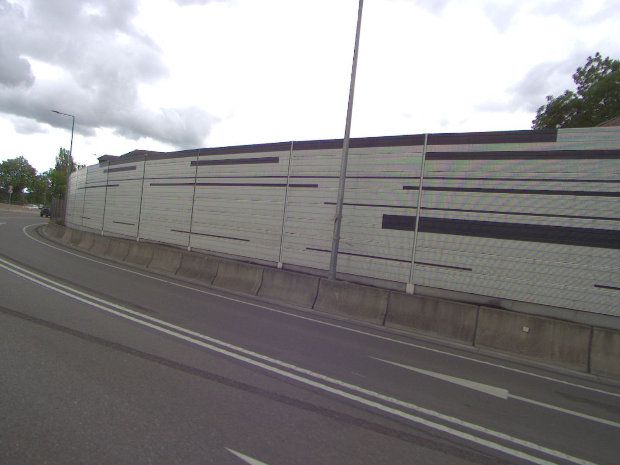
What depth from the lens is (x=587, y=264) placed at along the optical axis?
8.84 m

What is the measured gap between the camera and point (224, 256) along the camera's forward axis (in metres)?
14.6

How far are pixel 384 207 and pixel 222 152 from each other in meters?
7.33

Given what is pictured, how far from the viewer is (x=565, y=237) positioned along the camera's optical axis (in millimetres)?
9036

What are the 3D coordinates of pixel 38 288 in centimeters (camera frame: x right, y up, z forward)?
(-571, -114, 781)

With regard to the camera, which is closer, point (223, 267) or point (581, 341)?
point (581, 341)

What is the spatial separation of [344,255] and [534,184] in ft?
17.2

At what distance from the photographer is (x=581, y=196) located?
8.95 metres

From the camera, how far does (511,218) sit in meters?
9.59

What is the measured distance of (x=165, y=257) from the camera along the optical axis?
14609 millimetres

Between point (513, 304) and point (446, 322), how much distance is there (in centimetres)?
198

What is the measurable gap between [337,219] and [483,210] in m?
3.76

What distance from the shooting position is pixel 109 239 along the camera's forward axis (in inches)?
703

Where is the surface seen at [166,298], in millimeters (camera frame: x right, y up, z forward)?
(-3427, -1508, 8948)

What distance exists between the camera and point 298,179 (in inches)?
505

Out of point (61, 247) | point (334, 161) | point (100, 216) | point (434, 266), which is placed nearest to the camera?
point (434, 266)

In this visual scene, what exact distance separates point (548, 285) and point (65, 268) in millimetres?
13382

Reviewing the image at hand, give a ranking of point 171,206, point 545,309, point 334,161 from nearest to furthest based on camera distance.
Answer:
point 545,309 → point 334,161 → point 171,206

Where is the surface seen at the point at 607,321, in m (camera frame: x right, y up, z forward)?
(6.53, -1.90, 8.63)

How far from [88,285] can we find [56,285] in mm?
856

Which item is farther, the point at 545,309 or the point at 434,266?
the point at 434,266

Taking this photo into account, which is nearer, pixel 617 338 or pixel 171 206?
pixel 617 338

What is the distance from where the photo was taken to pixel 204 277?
42.4ft
